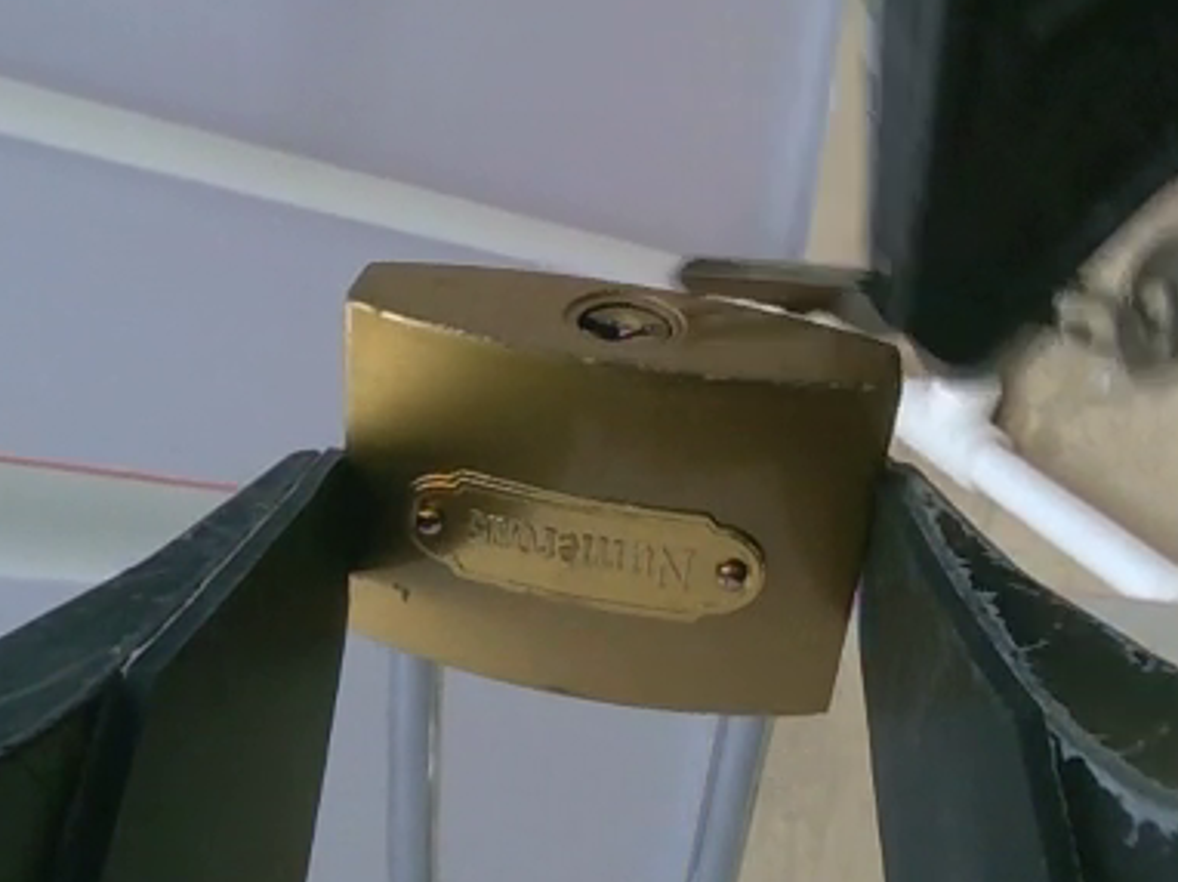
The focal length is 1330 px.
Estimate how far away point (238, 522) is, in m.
0.116
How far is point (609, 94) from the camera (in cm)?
78.3
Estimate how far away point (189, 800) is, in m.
0.090
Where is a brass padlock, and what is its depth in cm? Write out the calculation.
Location: (615, 442)
Edge pixels: (575, 694), (631, 288)
Apparent size = sqrt((631 - 575)**2 + (694 - 288)**2) = 410 px
Physical size ~ 4.3 cm
Depth = focal length * physical size / apparent size = 1330 * 4.3 / 410 = 13.9 cm
